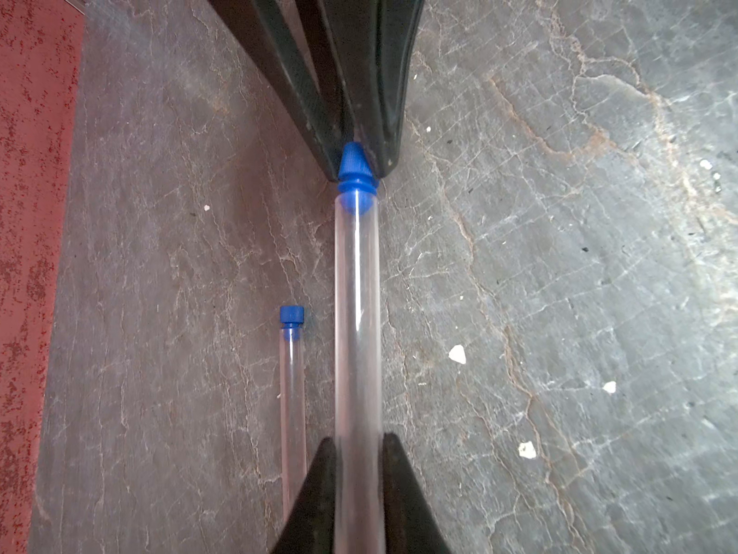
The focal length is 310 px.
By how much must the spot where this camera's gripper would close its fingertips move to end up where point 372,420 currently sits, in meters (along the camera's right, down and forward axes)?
(0.003, -0.008, 0.002)

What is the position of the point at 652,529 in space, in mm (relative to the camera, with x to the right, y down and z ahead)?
(109, 91, 123)

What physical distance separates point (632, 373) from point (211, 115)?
358mm

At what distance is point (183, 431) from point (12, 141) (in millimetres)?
450

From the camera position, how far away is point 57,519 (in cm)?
29.9

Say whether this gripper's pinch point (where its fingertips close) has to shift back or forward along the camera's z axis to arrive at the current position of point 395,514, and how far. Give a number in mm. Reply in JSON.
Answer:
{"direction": "back", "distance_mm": 28}

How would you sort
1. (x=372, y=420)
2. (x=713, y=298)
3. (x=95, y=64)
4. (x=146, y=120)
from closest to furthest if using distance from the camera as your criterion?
(x=372, y=420)
(x=713, y=298)
(x=146, y=120)
(x=95, y=64)

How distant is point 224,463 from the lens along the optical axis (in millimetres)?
219

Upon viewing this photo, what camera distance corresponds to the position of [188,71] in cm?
32.6

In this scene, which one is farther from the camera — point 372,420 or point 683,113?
point 683,113

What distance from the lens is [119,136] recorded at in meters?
0.37

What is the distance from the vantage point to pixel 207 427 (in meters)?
0.23

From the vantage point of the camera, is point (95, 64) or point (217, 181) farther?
point (95, 64)

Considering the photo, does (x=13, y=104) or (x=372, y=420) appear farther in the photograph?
(x=13, y=104)

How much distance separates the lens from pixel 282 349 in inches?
8.24

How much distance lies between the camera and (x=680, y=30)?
0.14m

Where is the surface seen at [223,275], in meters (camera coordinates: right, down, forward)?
(-0.119, -0.001, 0.251)

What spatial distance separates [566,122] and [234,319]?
24.3 cm

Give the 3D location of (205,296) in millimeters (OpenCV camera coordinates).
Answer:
(-138, 15, 257)

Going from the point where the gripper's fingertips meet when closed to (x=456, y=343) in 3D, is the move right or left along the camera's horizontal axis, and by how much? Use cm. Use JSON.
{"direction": "right", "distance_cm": 4.8}

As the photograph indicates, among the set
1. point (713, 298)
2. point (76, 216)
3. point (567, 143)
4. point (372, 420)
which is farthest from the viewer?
point (76, 216)

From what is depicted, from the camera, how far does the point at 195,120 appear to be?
306mm

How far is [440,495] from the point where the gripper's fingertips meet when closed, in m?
0.09

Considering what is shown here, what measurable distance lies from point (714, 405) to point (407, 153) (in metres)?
0.18

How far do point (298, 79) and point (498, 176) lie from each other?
0.391 feet

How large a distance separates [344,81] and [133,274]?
324 millimetres

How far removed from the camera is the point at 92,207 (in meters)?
0.37
